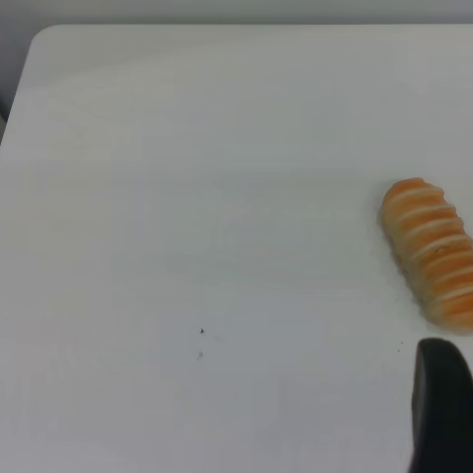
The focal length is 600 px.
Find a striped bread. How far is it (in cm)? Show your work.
Position in the image: (445, 273)
Edge pixels: (404, 272), (469, 238)
Apparent size = sqrt((469 - 404)^2 + (272 - 238)^2) = 73 px
Physical size ≈ 6.2 cm
Distance = focal length * physical size / apparent size = 600 * 6.2 / 73 = 51.0 cm
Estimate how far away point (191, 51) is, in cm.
65.6
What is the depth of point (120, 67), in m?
0.642
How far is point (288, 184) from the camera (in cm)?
57.7
